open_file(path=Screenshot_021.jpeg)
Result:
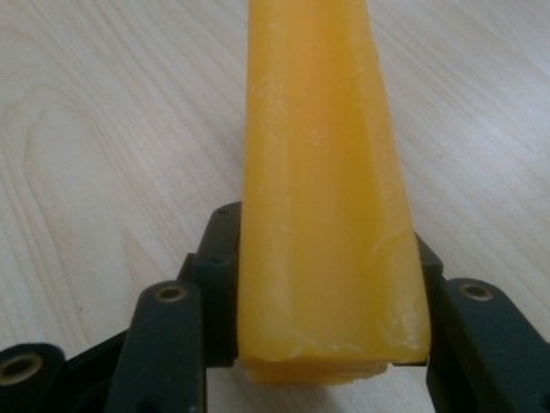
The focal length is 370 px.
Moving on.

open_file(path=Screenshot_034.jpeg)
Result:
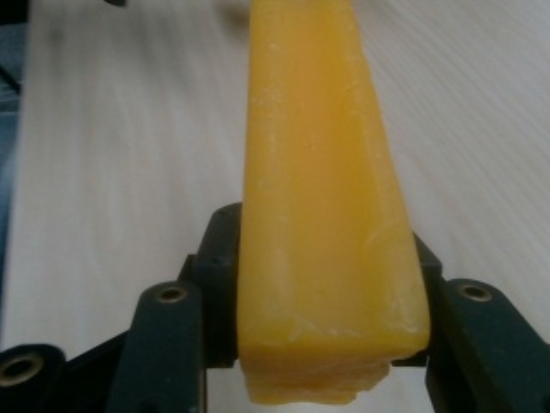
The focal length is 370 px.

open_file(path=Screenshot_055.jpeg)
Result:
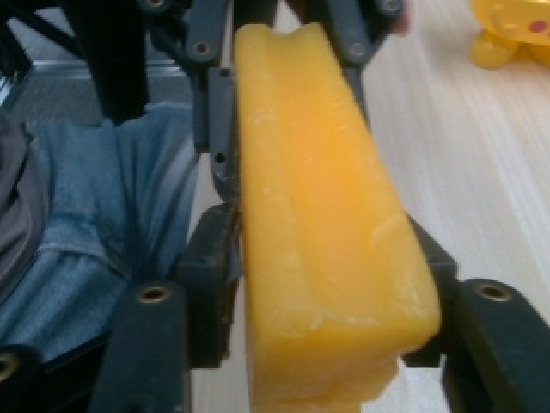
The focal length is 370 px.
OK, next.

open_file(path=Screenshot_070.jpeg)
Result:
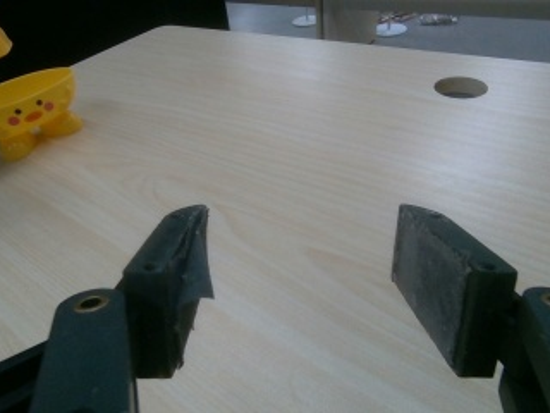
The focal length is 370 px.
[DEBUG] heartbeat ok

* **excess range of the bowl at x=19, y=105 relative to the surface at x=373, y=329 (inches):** 6
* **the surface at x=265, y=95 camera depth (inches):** 16
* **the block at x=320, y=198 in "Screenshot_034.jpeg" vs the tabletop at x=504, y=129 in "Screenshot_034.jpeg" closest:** block
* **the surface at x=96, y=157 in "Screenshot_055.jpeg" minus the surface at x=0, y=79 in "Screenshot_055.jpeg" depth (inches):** -18
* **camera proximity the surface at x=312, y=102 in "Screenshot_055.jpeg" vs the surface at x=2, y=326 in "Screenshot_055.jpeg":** surface at x=312, y=102 in "Screenshot_055.jpeg"
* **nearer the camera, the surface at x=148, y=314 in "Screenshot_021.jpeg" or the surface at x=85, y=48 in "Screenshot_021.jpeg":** surface at x=148, y=314 in "Screenshot_021.jpeg"
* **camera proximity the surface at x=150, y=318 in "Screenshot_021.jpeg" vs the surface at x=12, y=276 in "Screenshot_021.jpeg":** surface at x=150, y=318 in "Screenshot_021.jpeg"
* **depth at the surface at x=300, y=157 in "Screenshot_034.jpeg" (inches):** 3
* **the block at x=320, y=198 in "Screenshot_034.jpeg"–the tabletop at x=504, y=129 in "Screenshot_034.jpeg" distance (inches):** 11
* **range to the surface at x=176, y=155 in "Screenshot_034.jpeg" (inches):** 10
